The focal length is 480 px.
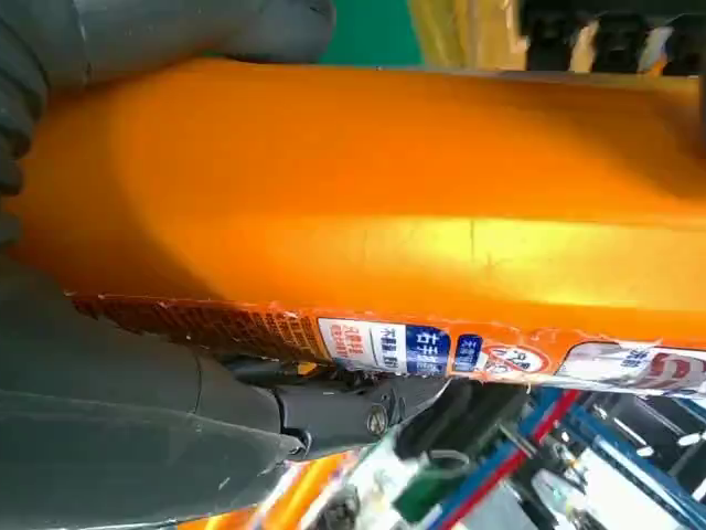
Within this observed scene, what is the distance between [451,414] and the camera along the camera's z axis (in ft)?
3.008

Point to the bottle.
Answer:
(429, 210)

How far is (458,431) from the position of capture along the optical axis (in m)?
0.990

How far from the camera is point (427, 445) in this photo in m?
0.906

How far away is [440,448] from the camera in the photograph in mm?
976

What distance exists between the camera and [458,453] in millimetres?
977
